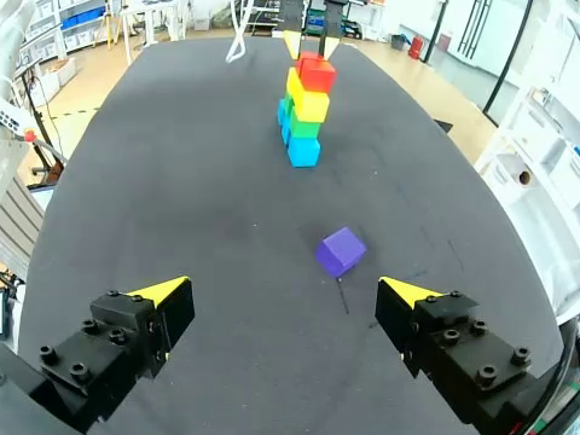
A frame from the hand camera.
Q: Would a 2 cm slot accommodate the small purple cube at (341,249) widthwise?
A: No.
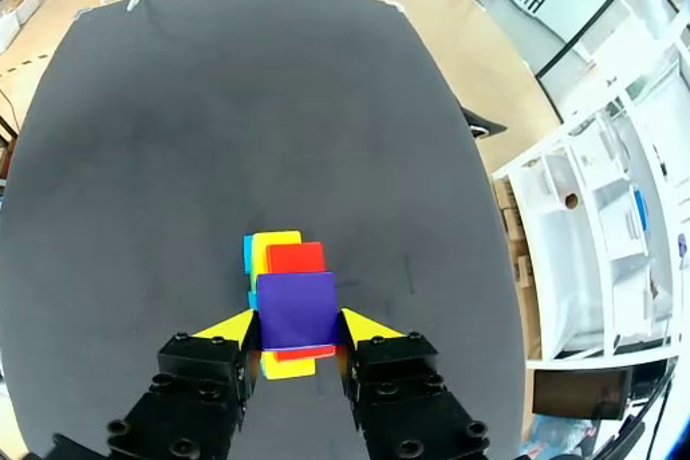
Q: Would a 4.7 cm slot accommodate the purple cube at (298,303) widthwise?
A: Yes.
